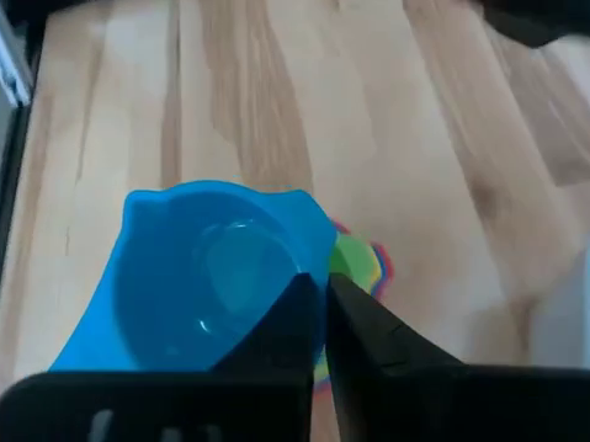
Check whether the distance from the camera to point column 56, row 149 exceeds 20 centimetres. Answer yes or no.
Yes
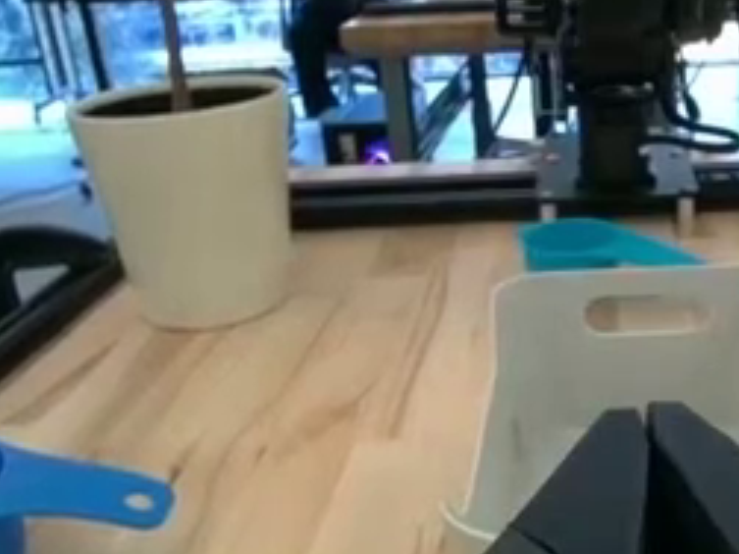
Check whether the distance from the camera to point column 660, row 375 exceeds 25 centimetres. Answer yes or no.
Yes
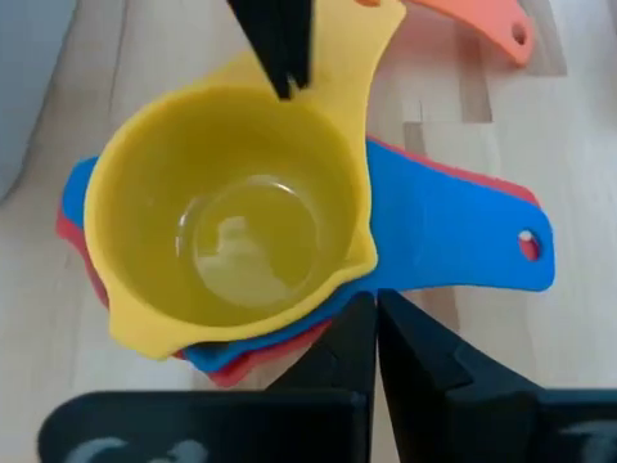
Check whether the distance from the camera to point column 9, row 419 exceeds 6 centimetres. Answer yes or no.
Yes
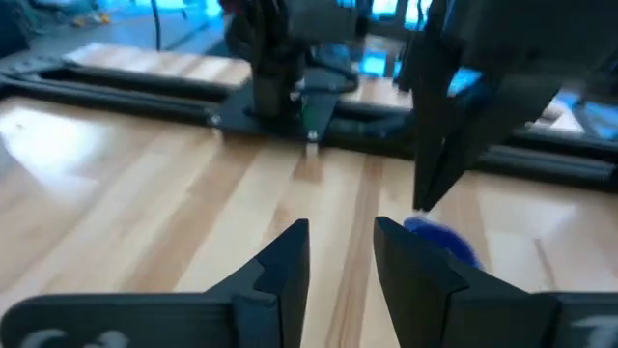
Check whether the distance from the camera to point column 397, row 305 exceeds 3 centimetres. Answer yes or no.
Yes
